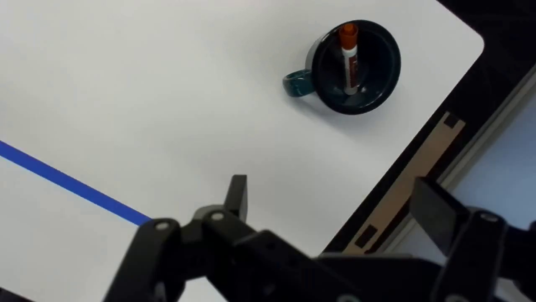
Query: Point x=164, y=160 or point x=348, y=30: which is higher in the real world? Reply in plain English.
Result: Of point x=164, y=160 and point x=348, y=30, point x=348, y=30 is higher.
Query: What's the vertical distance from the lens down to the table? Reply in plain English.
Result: The camera is 44.6 cm above the table.
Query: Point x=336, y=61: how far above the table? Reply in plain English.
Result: Relative to the table, the height of point x=336, y=61 is 3.2 cm.
